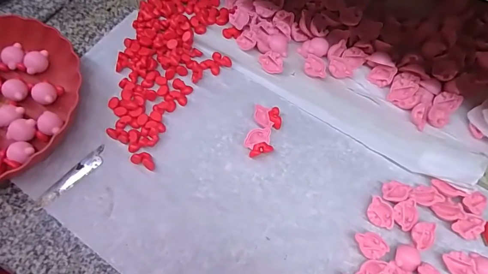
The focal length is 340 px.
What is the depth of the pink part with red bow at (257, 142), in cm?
44.2
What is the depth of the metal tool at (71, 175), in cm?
42.6
